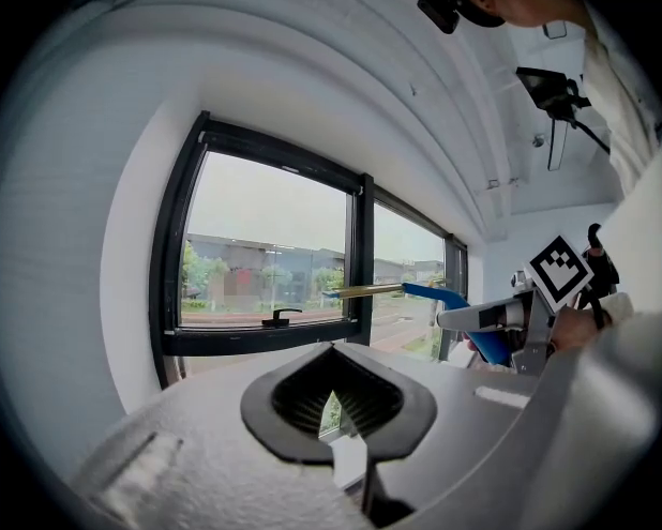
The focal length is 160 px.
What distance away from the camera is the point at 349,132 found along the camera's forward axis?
0.595 m

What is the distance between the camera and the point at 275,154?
0.595 meters

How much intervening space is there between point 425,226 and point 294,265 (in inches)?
55.64

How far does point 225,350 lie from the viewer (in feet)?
1.583

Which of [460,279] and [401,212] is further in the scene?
[460,279]

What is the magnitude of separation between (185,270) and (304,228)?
0.559 metres

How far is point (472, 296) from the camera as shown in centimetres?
219.8

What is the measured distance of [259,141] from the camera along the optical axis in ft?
1.894

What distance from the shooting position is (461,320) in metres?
0.156

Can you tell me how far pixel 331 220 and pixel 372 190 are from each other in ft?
1.054

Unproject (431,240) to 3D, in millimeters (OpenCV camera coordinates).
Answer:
(1111, -274, 1625)

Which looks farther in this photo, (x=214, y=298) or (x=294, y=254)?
(x=294, y=254)

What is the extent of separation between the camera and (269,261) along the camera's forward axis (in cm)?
69.1

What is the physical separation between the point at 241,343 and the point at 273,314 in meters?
0.175

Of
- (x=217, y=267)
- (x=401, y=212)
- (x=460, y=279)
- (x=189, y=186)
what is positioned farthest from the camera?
(x=460, y=279)

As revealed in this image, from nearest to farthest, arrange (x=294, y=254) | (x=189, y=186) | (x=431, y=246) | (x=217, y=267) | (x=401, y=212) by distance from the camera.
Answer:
(x=189, y=186), (x=217, y=267), (x=294, y=254), (x=401, y=212), (x=431, y=246)

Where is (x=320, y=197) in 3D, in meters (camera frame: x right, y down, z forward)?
(-0.056, -0.375, 0.856)

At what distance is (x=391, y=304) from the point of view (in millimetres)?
1109

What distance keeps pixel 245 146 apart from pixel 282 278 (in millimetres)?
597

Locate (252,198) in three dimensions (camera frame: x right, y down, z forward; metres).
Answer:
(-0.353, -0.300, 0.654)

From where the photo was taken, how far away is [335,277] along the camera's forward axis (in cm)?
88.8

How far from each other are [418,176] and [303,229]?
0.772 metres

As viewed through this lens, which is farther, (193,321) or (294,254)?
(294,254)
